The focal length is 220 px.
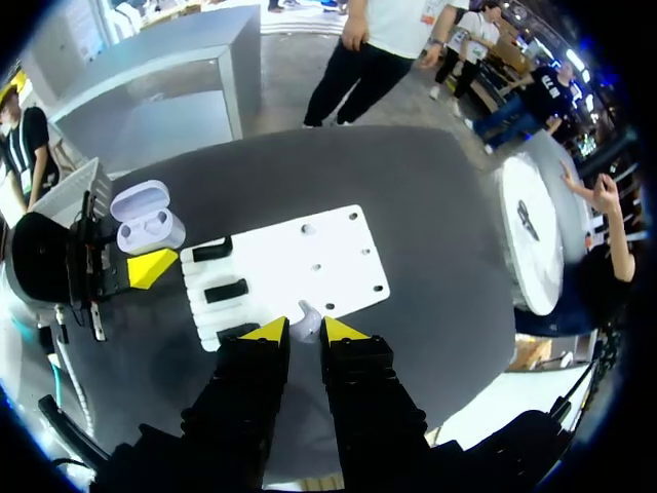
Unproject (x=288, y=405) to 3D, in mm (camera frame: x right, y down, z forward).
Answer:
(-40, 250, 259)

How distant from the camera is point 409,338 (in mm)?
308

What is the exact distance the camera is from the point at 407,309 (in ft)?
1.050

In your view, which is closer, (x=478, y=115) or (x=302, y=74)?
(x=302, y=74)

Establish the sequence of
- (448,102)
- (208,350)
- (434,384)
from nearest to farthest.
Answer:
(208,350) < (434,384) < (448,102)

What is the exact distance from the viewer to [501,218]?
456mm

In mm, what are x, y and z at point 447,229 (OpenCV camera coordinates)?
(255, -22, 367)

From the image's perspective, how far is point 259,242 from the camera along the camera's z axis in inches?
12.19

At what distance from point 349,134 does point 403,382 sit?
0.471 metres

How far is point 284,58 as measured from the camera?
4.572 ft

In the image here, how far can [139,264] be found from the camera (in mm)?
116

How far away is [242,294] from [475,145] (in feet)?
7.226

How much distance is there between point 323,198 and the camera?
34.7 cm

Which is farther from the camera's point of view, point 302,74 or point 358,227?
point 302,74

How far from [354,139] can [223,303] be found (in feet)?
1.222

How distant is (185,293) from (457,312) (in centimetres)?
46.7

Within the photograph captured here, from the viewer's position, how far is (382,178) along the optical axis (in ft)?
1.228

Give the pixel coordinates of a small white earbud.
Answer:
(308, 311)
